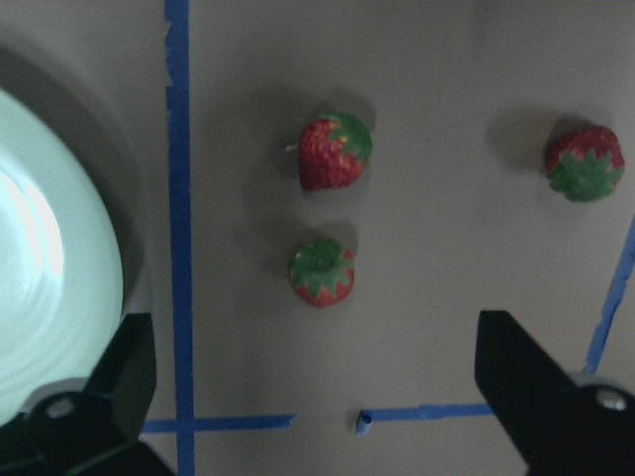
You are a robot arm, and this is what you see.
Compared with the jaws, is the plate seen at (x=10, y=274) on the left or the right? I'd say left.
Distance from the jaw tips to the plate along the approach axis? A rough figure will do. 8 centimetres ahead.
